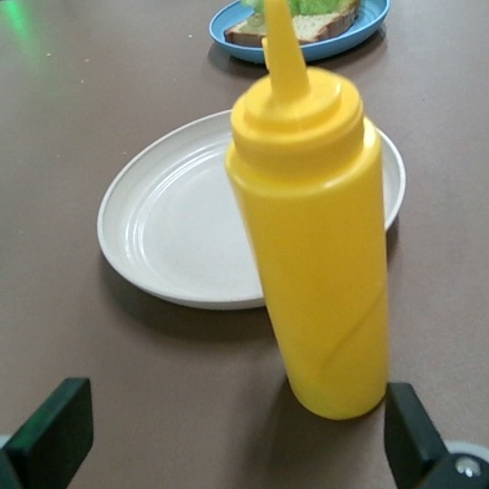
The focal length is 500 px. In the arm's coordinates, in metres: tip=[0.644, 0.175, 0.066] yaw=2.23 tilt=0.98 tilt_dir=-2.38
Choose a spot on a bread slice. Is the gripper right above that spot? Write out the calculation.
Bread slice: at (315, 27)
Where the gripper would land: (278, 476)
Error right in the image: about 0.050 m
Error up in the image: about 0.423 m
Image right, in the arm's axes = (cos(yaw), sin(yaw)) = (cos(2.23), sin(2.23)) = (-0.612, 0.790)
Image up, in the arm's axes = (-sin(yaw), cos(yaw)) = (-0.790, -0.612)
Move = error right * image right + error up * image up = 0.050 * (-0.612, 0.790) + 0.423 * (-0.790, -0.612) = (-0.365, -0.219) m
New position = tip + move = (0.644, 0.175) + (-0.365, -0.219) = (0.279, -0.044) m
Distance to move = sqrt((-0.365)^2 + (-0.219)^2) = 0.426 m
Lined up (within 0.02 m)? 0.426 >= 0.02, so no
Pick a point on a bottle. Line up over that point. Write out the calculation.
Bottle: at (303, 162)
Where the gripper would land: (278, 476)
Error right in the image: about 0.030 m
Error up in the image: about 0.024 m
Image right, in the arm's axes = (cos(yaw), sin(yaw)) = (cos(2.23), sin(2.23)) = (-0.612, 0.790)
Image up, in the arm's axes = (-sin(yaw), cos(yaw)) = (-0.790, -0.612)
Move = error right * image right + error up * image up = 0.030 * (-0.612, 0.790) + 0.024 * (-0.790, -0.612) = (-0.037, 0.009) m
New position = tip + move = (0.644, 0.175) + (-0.037, 0.009) = (0.607, 0.184) m
Distance to move = sqrt((-0.037)^2 + 0.009^2) = 0.038 m
Lined up before the move (within 0.02 m)? 0.038 >= 0.02, so no
